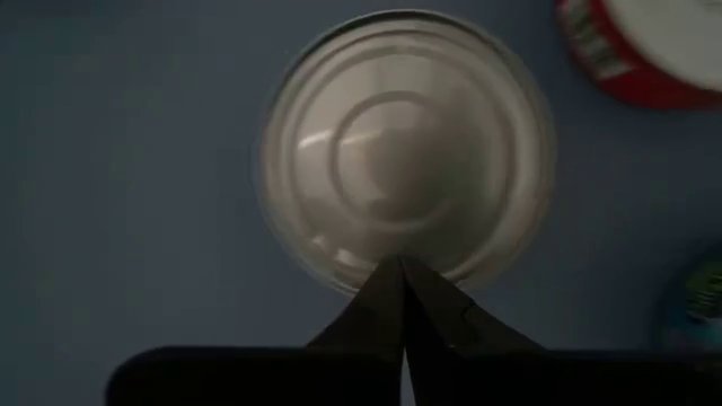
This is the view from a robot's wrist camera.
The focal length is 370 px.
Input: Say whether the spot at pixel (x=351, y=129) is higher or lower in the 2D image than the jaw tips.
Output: Higher.
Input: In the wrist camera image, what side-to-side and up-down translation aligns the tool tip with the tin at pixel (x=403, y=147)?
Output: Right: 0.1 in, up: 1.3 in.
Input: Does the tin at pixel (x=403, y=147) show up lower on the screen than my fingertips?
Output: No.
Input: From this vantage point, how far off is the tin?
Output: Around 4.6 in.
